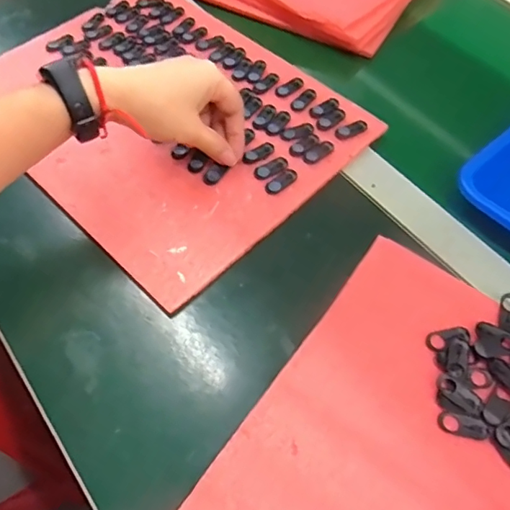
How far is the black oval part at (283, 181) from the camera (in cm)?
43.3
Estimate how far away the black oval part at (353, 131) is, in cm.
46.6
